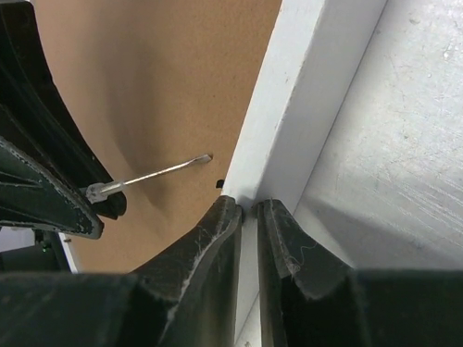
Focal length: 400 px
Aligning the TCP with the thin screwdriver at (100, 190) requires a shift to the left.
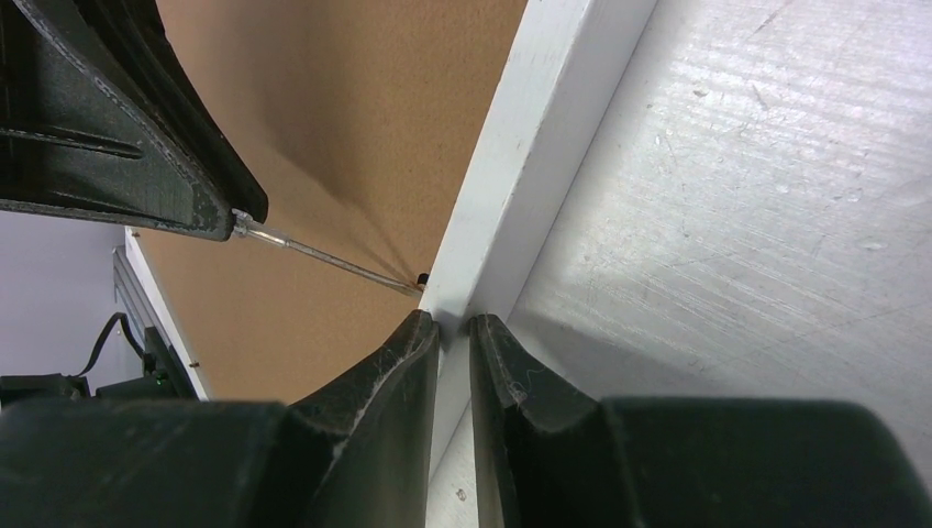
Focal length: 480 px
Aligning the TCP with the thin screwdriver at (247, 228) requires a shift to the left.
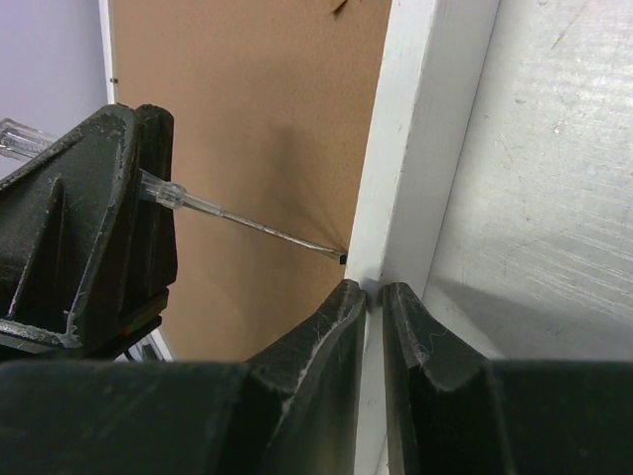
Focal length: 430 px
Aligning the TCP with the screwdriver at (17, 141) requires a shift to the left.
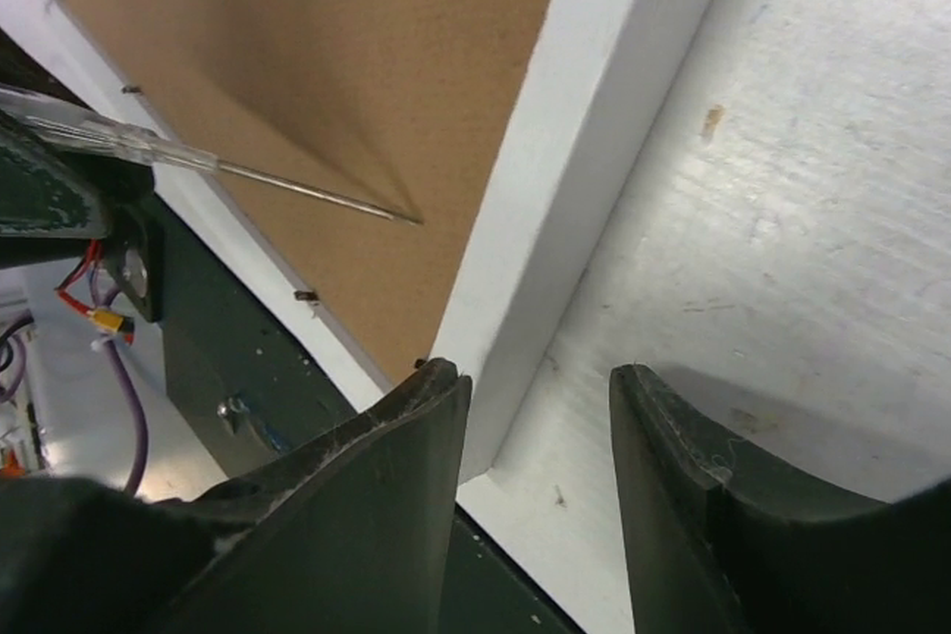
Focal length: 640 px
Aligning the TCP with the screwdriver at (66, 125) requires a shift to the left.
